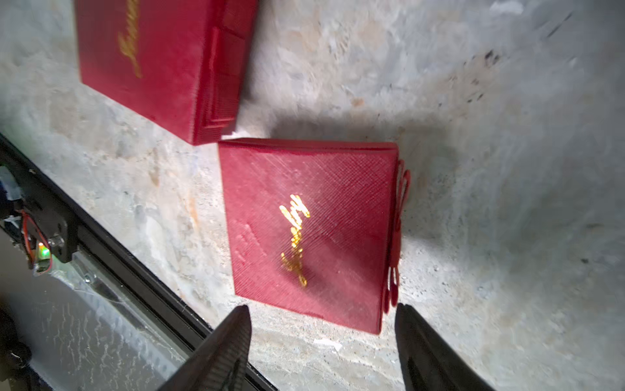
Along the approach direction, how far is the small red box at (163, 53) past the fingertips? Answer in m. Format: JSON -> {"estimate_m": 0.056}
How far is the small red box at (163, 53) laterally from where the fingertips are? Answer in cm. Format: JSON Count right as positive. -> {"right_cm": -7.4}
